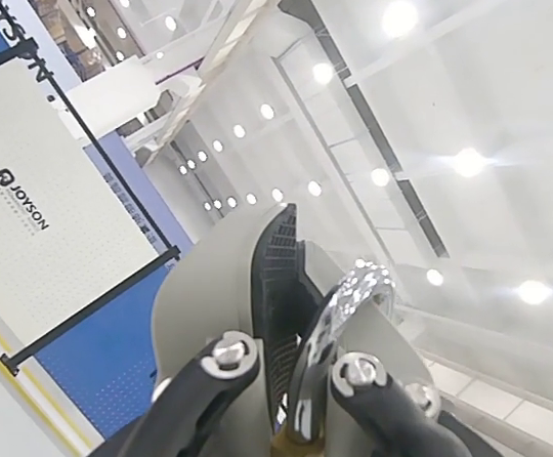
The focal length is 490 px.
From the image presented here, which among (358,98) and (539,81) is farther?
(358,98)

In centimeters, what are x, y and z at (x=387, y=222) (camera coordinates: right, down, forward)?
(162.0, -8.3, 707.6)

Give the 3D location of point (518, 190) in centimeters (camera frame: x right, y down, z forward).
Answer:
(257.7, -41.3, 506.6)

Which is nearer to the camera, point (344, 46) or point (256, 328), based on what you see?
point (256, 328)

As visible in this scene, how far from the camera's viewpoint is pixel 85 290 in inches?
111.19

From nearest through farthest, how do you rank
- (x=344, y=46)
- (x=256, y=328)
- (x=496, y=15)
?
(x=256, y=328)
(x=496, y=15)
(x=344, y=46)

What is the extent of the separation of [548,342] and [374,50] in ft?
13.887

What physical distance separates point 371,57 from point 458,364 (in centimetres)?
490.3

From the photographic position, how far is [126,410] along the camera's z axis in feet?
9.573

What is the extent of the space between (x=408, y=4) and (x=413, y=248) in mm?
3347

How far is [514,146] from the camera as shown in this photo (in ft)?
15.798

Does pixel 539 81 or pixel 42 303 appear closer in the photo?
pixel 42 303

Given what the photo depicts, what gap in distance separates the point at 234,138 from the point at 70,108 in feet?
20.294

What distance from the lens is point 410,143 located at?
19.395 feet

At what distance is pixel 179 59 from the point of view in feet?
24.559

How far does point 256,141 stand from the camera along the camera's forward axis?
852.8 centimetres

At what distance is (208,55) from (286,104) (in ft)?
4.339

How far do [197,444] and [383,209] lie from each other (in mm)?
7053

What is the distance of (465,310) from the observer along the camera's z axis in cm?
688.1

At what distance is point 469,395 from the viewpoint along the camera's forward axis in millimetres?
6971

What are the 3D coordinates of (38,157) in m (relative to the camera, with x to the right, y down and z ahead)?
(-1.299, -0.388, 2.742)

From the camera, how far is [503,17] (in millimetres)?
4179

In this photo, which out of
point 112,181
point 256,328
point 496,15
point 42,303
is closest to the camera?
point 256,328
